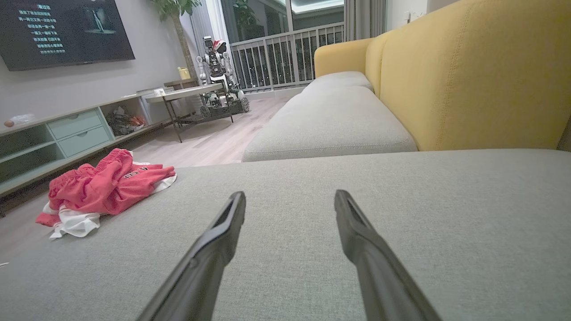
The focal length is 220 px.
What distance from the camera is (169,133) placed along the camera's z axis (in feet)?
9.231

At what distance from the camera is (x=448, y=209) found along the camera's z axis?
27.9cm

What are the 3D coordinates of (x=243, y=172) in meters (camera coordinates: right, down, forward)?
(-0.093, 0.028, 0.488)

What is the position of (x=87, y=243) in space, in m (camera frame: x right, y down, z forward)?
(-0.323, 0.135, 0.339)

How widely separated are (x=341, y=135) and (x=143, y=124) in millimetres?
2614

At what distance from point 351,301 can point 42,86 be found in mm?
2887

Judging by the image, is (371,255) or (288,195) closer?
(371,255)

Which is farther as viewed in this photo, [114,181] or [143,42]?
[143,42]

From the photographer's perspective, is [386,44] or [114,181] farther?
[386,44]

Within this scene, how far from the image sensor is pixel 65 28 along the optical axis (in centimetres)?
202.9

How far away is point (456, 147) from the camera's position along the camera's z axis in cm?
57.7

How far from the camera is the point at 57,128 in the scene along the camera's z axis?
1710 mm

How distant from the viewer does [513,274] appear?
19.1cm

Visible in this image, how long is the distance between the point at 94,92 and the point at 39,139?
0.829 meters

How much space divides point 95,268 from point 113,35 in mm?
3165

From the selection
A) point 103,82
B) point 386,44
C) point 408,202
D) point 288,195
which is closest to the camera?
point 408,202

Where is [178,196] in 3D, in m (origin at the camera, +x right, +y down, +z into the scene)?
(-0.209, 0.070, 0.425)

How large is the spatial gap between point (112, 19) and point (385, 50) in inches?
114.46

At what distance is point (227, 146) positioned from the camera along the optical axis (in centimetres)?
194.4

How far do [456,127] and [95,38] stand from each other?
319.5 centimetres

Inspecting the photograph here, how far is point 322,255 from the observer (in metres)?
0.245

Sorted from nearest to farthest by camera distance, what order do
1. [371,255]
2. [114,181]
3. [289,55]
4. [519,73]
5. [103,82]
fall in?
[371,255]
[114,181]
[519,73]
[103,82]
[289,55]

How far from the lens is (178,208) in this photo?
0.385 meters
